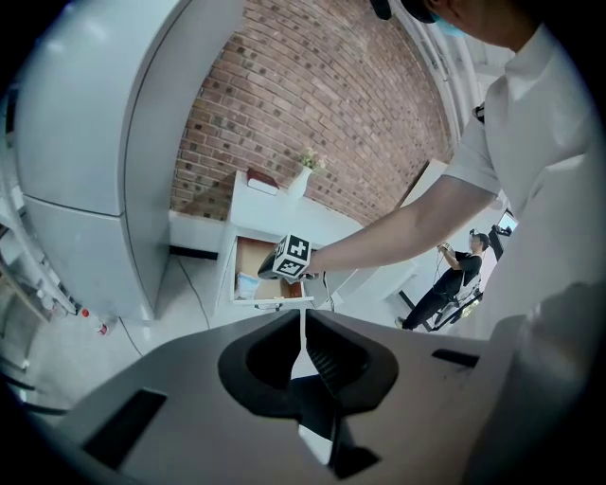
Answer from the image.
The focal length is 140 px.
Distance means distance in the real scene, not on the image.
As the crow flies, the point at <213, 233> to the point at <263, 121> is 90.9 cm.
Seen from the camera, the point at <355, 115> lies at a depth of 88.3 cm.
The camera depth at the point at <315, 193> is 125.6 cm.
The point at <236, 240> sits 51.7 cm from the camera.
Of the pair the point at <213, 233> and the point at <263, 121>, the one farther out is the point at <213, 233>.
